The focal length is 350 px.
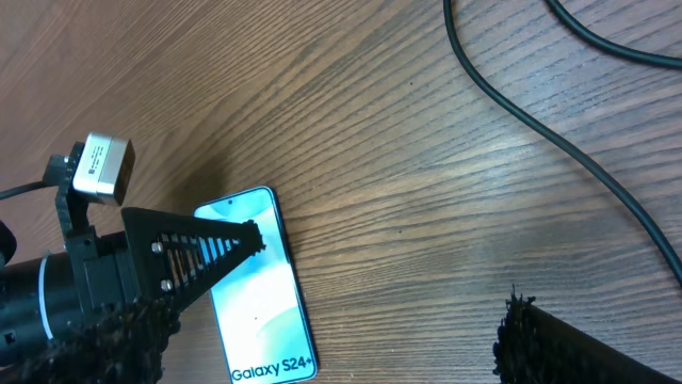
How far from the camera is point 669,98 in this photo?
0.169 metres

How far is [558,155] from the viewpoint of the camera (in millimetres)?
192

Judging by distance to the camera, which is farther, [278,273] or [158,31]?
[158,31]

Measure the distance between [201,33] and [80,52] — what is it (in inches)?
9.03

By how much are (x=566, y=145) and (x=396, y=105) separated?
0.104m

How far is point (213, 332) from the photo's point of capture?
337mm

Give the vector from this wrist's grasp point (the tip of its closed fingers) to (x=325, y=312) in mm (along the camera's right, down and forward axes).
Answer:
(-10, 61, 178)

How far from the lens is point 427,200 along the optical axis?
23.0 centimetres

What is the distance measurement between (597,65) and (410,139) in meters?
0.108

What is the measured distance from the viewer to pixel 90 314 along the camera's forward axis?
0.598 ft

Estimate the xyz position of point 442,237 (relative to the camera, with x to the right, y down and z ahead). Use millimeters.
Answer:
(69, 31, 226)

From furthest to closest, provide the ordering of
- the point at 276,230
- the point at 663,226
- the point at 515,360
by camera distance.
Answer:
the point at 276,230, the point at 663,226, the point at 515,360

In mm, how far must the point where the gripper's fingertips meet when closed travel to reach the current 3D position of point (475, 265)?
151

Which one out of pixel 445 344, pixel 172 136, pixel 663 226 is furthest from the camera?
pixel 172 136

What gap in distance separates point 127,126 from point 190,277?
0.907 ft

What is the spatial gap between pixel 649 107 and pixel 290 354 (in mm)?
284

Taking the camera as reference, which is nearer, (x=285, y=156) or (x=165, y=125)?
(x=285, y=156)

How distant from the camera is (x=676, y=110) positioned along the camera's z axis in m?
0.168

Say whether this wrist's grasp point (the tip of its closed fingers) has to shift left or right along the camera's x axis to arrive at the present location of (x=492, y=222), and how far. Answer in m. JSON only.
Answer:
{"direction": "right", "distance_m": 0.095}

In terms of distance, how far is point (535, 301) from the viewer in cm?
20.1

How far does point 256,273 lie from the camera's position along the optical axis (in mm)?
295

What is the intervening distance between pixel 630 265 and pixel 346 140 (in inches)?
7.18

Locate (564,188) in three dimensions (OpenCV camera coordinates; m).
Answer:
(0.127, -0.001, 0.192)

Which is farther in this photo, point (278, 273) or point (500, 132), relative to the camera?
point (278, 273)

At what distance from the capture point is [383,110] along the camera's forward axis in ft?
0.794

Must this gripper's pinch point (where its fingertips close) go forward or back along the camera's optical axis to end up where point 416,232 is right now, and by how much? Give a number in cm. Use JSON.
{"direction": "forward", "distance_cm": 14.0}

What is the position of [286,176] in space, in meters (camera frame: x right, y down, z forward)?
(-0.043, -0.011, 0.285)
